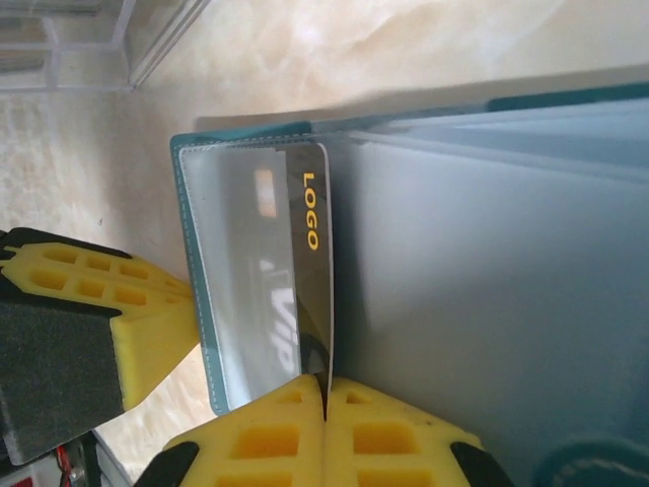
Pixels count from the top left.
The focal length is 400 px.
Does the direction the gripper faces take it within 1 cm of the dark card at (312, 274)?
No.

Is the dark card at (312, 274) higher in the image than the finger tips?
Yes.

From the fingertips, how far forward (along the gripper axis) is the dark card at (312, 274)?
1.3 cm.

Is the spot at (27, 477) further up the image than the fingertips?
No.

